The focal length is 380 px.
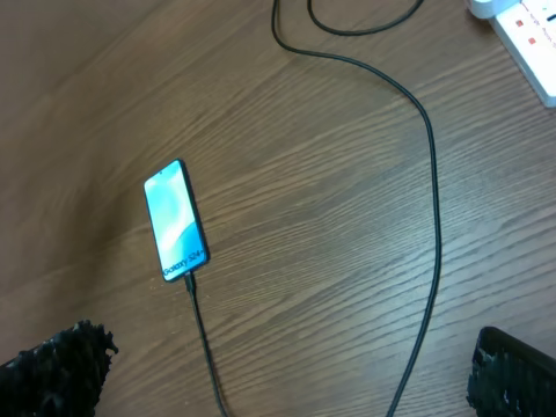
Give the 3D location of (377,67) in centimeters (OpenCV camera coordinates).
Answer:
(11.3, -16.0, 42.0)

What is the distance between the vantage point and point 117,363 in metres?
0.52

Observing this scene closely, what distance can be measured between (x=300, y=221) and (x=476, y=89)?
0.740 ft

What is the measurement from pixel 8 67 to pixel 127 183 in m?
0.36

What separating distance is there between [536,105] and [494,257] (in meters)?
0.15

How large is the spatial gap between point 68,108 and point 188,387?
56.0 cm

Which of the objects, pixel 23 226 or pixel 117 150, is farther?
pixel 23 226

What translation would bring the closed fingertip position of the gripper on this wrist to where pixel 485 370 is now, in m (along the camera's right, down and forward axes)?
(0.046, 0.004, -0.007)

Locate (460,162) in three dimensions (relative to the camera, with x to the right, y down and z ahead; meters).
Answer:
(0.177, -0.044, 0.355)

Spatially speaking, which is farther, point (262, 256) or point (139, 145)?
point (139, 145)

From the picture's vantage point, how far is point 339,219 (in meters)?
0.40

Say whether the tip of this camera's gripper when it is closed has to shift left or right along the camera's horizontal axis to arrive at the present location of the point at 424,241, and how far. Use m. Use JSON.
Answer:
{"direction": "right", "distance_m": 0.138}

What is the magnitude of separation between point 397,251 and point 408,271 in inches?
0.84

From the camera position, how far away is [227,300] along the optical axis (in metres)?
0.45

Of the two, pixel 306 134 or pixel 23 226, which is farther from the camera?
pixel 23 226

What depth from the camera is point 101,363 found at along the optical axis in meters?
0.10

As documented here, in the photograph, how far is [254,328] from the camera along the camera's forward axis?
42.8 centimetres

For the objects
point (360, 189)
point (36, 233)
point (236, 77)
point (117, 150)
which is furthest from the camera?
point (36, 233)

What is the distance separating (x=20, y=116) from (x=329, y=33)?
0.69 metres

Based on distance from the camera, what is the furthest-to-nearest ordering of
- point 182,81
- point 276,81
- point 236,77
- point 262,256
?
point 182,81 > point 236,77 > point 276,81 > point 262,256

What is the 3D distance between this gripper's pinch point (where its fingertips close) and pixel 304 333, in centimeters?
31.9

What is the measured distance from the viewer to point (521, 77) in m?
0.34

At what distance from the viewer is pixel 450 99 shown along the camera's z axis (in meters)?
0.37

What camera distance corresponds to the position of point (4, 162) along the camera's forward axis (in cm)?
79.6

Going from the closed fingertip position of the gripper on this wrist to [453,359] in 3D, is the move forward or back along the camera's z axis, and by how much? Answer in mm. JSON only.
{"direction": "forward", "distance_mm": 229}

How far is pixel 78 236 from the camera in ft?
2.03

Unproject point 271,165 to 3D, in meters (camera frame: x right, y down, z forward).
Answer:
(-0.007, -0.053, 0.462)
